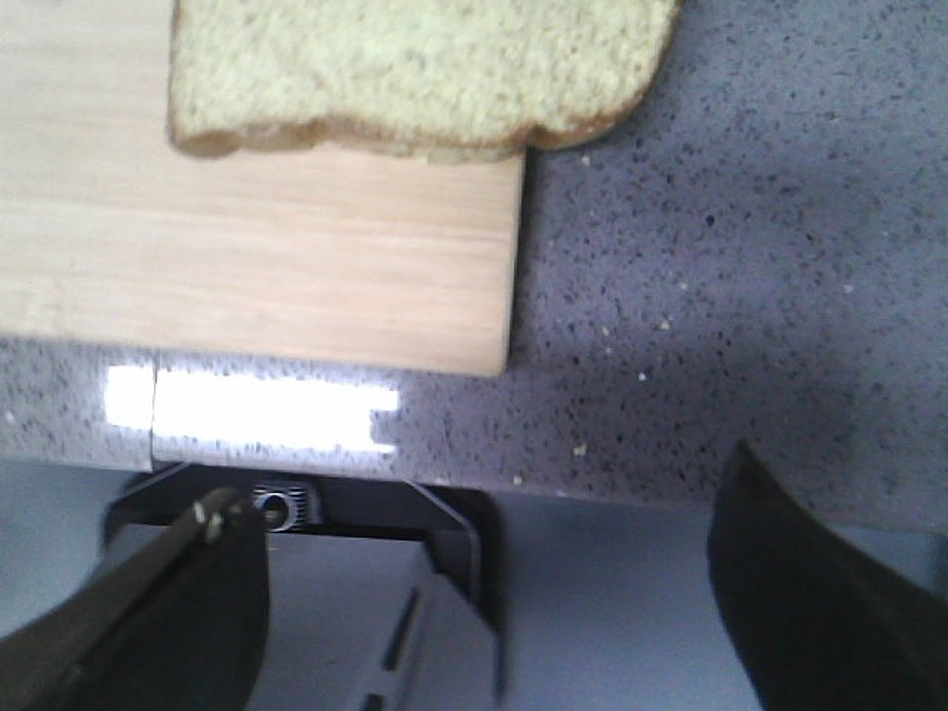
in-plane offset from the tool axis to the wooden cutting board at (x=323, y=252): 48 millimetres left; 17 millimetres up
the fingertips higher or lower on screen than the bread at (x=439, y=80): lower
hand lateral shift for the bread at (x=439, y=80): 12 millimetres left
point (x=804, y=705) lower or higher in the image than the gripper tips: lower
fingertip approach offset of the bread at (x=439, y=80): 118 millimetres
